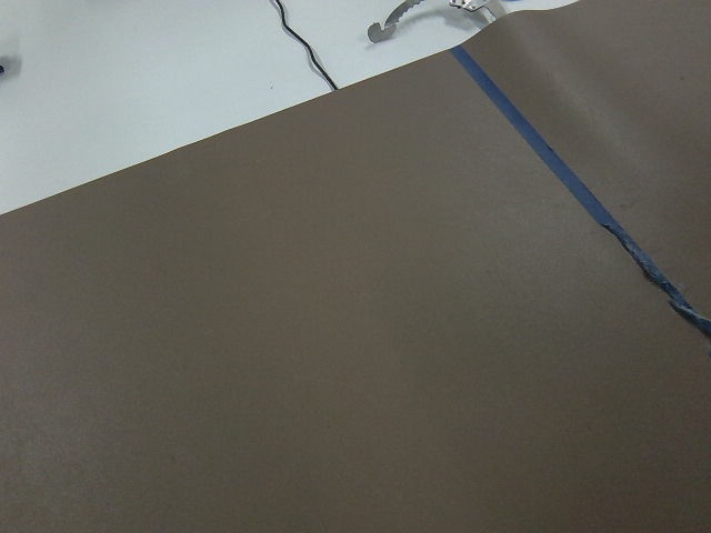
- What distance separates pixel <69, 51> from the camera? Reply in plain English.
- The depth of pixel <69, 51> is 0.67 m.
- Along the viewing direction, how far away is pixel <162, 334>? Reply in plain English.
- The range from the camera to pixel <162, 334> is 0.31 m.
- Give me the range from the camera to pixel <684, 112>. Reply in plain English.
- In this image, the depth of pixel <684, 112> is roughly 0.35 m.
